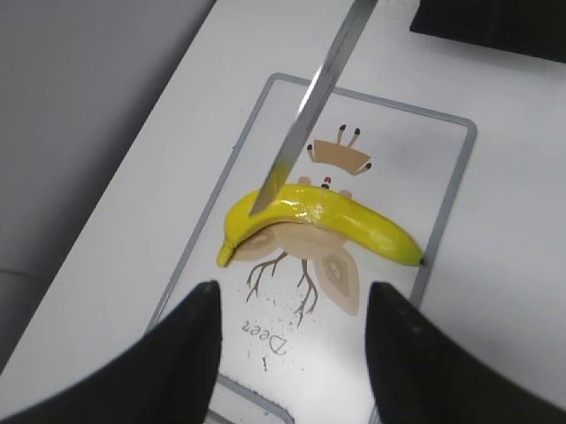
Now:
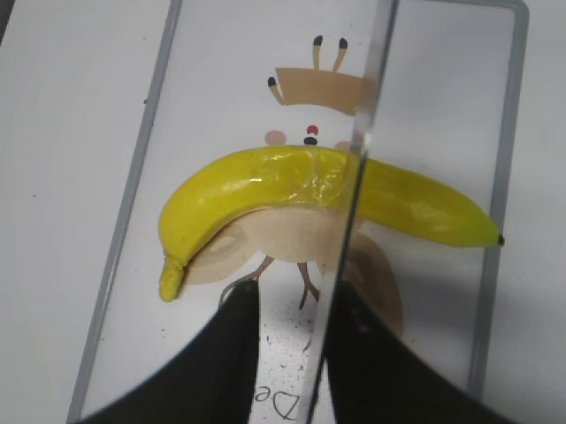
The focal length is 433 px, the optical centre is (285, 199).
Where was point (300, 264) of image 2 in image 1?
[303, 260]
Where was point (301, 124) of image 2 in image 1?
[322, 176]
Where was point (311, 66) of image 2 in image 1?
[335, 142]
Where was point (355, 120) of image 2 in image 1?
[354, 178]
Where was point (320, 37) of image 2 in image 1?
[344, 125]
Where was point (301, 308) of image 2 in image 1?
[298, 287]
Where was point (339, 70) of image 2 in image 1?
[351, 147]
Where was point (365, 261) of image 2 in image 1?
[343, 265]
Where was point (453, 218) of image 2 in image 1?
[393, 244]
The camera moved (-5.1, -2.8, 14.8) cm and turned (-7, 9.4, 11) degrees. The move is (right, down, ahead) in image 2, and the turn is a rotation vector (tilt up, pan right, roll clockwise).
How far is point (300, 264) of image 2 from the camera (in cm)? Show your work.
In image 1: (303, 260)
Lens distortion: small
With the camera's turn undone = (303, 260) rotated by (7, -9.4, -11) degrees = (238, 209)
Shift in x = 238 − 300 = -62 px
Pixels from centre = 238 − 285 = -47 px
Depth = (focal length × move right − pixels from centre × move ahead) / shift = (433 × (-5.1) − (-47) × 14.8) / (-62) = (-2208.3 − (-695.6)) / (-62) = -1512.7 / (-62) = 24.4 cm
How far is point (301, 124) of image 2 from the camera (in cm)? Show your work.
In image 1: (322, 176)
Lens distortion: small
With the camera's turn undone = (322, 176) rotated by (7, -9.4, -11) degrees = (241, 123)
Shift in x = 241 − 301 = -60 px
Pixels from centre = 241 − 285 = -44 px
Depth = (focal length × move right − pixels from centre × move ahead) / shift = (433 × (-5.1) − (-44) × 14.8) / (-60) = (-2208.3 − (-651.2)) / (-60) = -1557.1 / (-60) = 26.0 cm
